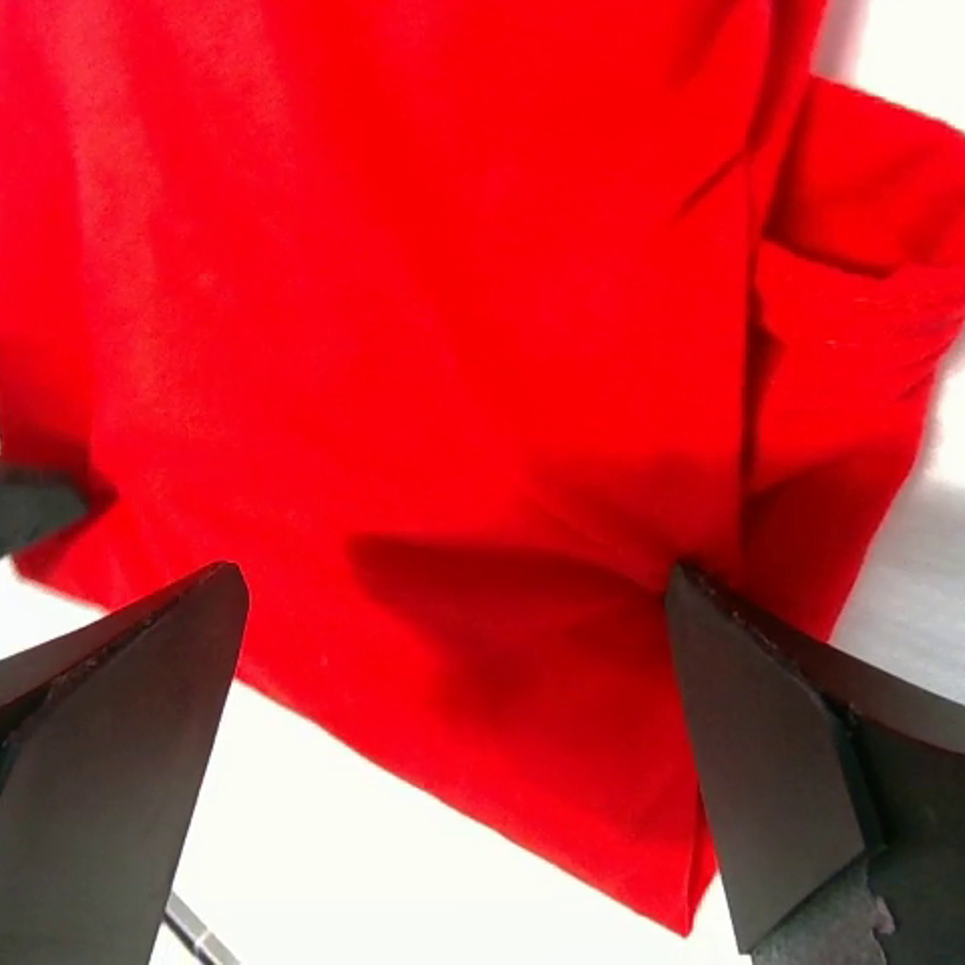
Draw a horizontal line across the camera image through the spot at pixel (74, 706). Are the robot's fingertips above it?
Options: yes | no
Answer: yes
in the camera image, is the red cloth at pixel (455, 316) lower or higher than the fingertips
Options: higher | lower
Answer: higher
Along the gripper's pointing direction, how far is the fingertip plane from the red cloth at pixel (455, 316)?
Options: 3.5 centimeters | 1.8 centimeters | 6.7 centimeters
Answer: 3.5 centimeters
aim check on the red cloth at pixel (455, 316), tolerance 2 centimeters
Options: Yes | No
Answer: No
